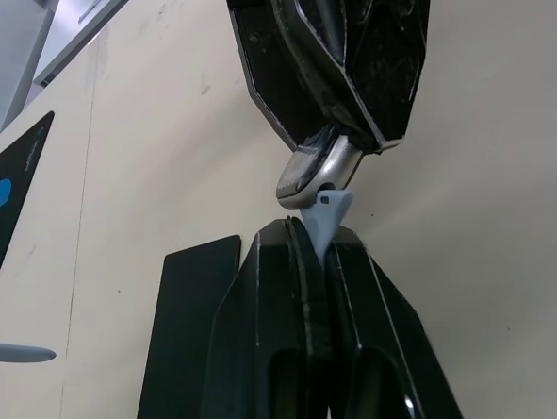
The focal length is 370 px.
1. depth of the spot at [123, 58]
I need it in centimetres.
~44.7 cm
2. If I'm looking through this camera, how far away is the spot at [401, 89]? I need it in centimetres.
~6.9 cm
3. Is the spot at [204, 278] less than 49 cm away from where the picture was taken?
yes
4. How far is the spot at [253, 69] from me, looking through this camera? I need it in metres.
~0.103 m
